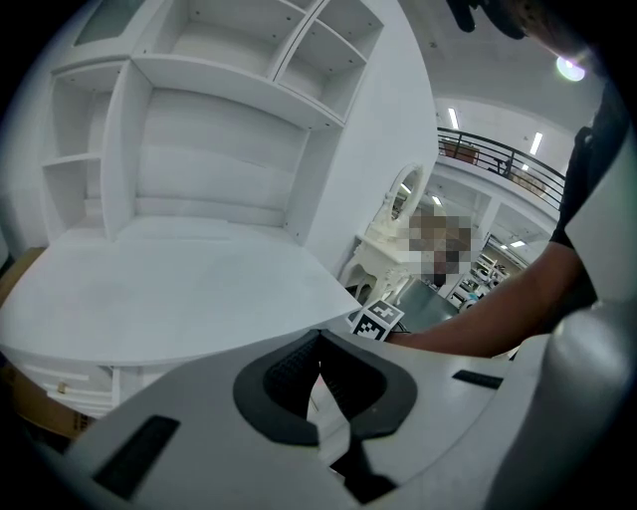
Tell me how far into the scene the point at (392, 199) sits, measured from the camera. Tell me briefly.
Approximately 123.8 centimetres.
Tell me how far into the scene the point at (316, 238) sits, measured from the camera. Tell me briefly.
Approximately 101.9 centimetres.
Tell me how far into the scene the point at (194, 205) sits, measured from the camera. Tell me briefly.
Approximately 50.5 centimetres.
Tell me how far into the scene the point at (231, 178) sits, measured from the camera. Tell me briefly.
Approximately 54.9 centimetres.
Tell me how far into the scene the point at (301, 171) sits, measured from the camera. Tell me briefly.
Approximately 66.6 centimetres.
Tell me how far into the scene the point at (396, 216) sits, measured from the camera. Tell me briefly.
Approximately 162.0 centimetres.
